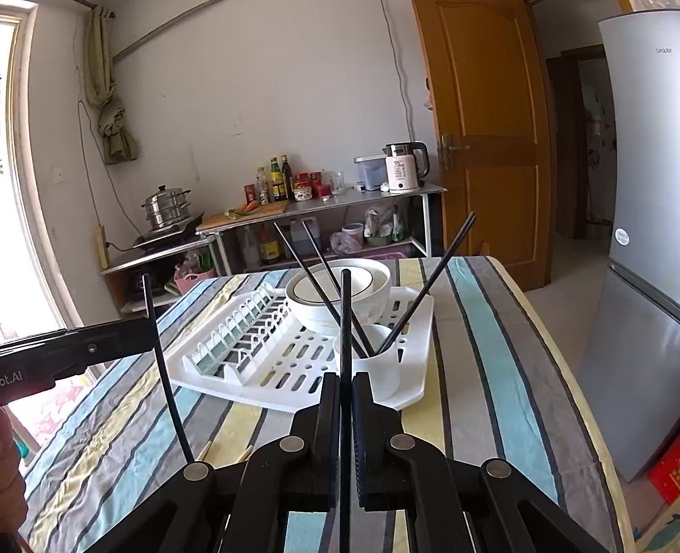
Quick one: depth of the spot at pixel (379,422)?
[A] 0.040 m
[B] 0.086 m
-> B
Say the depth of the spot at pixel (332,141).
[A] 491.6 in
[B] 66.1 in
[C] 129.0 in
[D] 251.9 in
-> B
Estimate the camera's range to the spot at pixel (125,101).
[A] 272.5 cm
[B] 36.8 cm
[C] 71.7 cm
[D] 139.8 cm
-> D
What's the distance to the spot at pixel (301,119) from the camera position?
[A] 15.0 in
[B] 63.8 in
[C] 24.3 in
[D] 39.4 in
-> B
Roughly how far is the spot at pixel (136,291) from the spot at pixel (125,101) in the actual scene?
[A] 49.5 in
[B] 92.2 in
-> A
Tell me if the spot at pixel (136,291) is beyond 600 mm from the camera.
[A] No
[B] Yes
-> B
